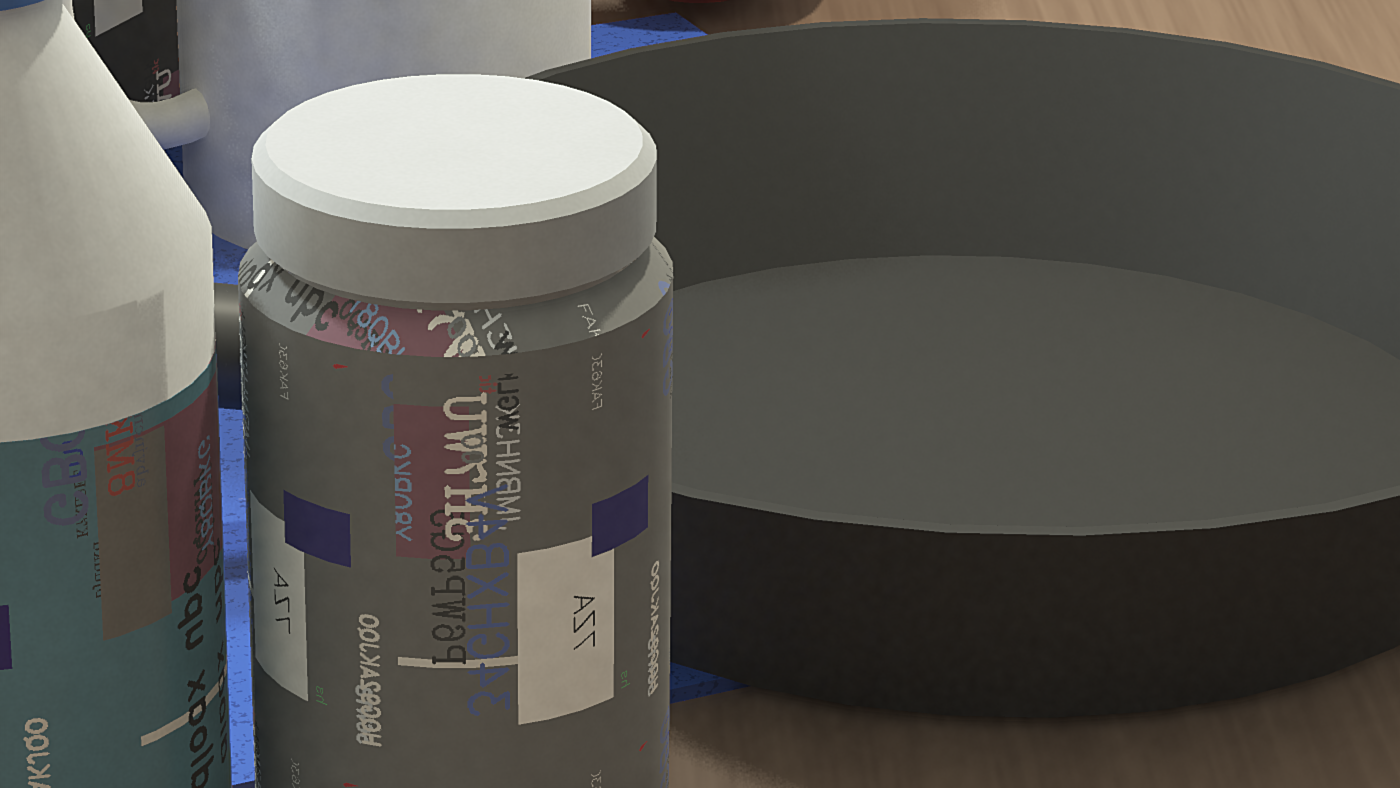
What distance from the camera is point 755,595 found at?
735 millimetres

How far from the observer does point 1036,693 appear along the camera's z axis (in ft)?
2.437

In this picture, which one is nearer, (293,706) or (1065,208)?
(293,706)

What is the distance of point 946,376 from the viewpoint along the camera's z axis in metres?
0.864

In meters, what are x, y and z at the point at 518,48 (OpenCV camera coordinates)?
(-0.036, -0.069, 0.913)

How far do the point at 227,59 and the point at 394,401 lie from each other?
29.7 cm

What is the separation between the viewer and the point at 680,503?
2.369ft

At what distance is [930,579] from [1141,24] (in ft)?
1.222

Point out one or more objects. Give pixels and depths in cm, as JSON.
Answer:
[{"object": "pan", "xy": [1019, 361], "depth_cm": 87.1}]

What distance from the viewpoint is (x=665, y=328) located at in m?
0.650

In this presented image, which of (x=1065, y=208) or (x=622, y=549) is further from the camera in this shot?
(x=1065, y=208)

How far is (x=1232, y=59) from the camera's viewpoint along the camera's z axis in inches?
35.88

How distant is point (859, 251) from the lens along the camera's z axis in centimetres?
91.7

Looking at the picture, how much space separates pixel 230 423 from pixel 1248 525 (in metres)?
0.222

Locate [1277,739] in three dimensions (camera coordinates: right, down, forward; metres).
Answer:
(0.095, 0.057, 0.748)

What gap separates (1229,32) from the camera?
1.062m

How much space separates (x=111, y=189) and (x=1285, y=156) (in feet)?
1.144

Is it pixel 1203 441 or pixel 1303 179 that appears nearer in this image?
pixel 1203 441
